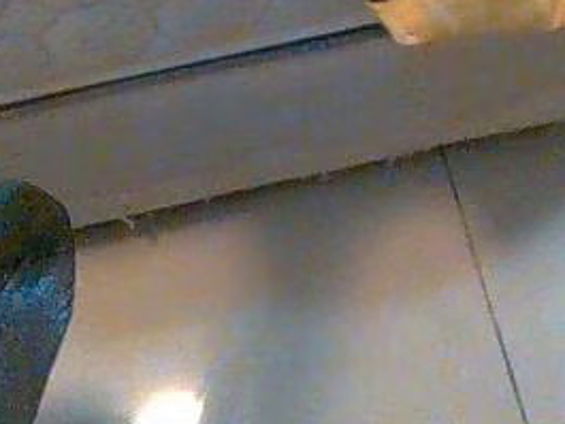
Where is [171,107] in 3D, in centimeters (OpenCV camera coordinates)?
(-7.4, -7.0, 57.4)

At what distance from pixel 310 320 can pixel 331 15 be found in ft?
1.050

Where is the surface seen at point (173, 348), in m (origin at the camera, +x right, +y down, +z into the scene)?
(-0.093, 0.117, 0.754)

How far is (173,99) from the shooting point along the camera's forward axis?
56.5 cm

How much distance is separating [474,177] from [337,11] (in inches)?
12.37

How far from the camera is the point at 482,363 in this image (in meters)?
0.721

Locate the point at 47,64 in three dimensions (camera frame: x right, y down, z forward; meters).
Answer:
(-0.135, -0.085, 0.494)

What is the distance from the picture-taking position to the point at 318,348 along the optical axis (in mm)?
740

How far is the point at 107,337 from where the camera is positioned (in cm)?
76.3

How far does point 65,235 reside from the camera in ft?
0.338

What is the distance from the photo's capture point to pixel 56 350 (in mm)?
103

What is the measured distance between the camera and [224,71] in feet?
1.787

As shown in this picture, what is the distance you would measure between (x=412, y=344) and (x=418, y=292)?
4.4 centimetres

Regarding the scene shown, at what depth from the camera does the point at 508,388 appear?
0.712 m

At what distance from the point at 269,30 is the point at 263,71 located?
0.049 meters

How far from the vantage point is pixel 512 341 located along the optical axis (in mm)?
725
